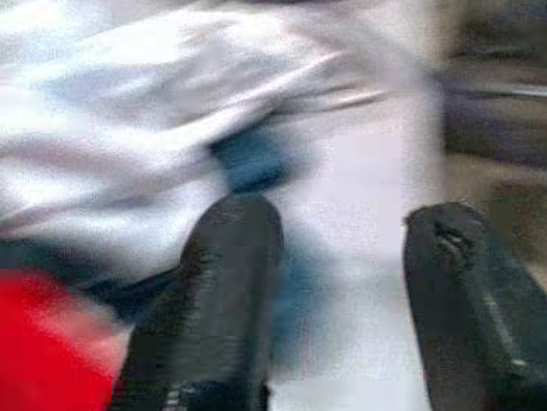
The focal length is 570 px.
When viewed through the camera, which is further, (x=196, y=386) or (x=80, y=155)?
(x=80, y=155)

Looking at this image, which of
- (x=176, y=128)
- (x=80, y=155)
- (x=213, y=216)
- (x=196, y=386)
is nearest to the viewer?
(x=196, y=386)

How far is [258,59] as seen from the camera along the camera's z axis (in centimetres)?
46.4

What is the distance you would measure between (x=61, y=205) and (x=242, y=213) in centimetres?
18.8

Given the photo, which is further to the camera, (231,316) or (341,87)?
(341,87)

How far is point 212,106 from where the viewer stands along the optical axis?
44.5 cm

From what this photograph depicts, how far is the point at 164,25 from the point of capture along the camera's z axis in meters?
0.426

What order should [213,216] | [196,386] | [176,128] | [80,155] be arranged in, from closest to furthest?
1. [196,386]
2. [213,216]
3. [80,155]
4. [176,128]

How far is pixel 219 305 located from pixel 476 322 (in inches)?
1.16

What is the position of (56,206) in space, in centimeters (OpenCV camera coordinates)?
(-9.5, 0.1, 25.1)

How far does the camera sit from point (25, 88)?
0.253 metres

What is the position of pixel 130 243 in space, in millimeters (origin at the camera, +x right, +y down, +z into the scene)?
(-67, 18, 267)

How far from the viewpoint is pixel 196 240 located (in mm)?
80

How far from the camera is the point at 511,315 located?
64mm

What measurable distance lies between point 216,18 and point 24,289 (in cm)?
30.0

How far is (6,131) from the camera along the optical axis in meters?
0.247

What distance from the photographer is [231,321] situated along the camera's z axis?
6.4 centimetres

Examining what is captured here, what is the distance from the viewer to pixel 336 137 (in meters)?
0.461

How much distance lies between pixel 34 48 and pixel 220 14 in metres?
0.213

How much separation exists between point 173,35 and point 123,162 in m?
0.191

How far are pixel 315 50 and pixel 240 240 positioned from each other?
0.433m

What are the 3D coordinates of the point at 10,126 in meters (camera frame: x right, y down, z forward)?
(-0.114, -0.034, 0.247)

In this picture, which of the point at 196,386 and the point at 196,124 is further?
the point at 196,124
